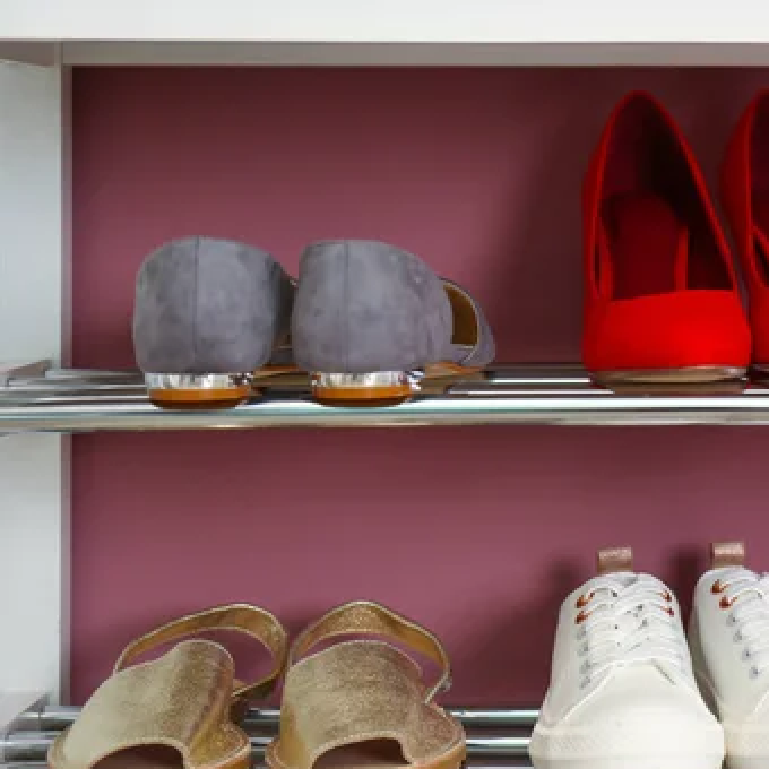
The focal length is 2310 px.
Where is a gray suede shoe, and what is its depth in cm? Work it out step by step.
Pixel: (381, 324)
Edge pixels: (297, 304), (494, 351)
Apparent span = sqrt((494 - 297)^2 + (351 - 304)^2) = 203 px
Physical span: about 10.5 cm
Depth = focal length * physical span / apparent span = 2310 * 10.5 / 203 = 119.5 cm
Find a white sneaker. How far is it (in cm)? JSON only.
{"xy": [623, 684], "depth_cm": 123.6}
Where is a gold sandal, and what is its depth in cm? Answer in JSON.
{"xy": [168, 715], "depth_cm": 122.4}
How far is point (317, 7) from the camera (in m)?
1.18
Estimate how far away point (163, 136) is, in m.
1.46
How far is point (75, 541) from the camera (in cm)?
148.2
